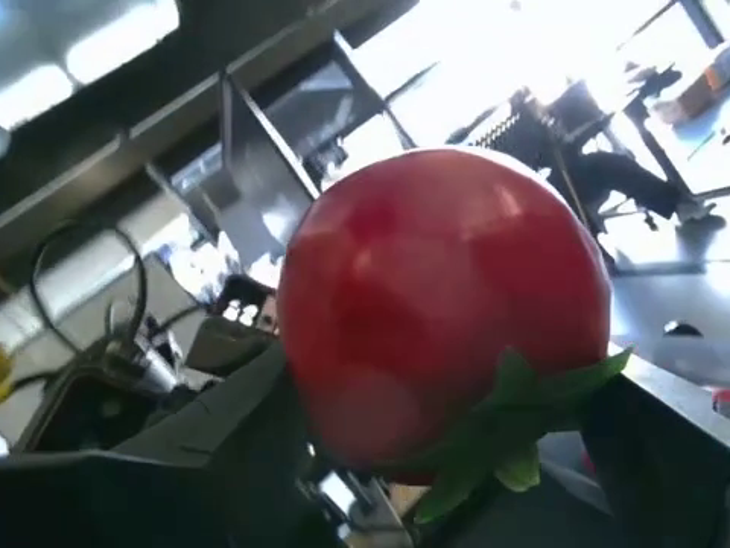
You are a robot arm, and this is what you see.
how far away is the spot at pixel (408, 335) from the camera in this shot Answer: I'd say 0.08 m.
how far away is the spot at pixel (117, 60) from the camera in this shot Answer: I'd say 3.09 m.
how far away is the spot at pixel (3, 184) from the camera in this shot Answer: I'd say 3.18 m.
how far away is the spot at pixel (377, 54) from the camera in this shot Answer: I'd say 3.73 m.
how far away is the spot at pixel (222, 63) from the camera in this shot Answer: I'd say 3.44 m.
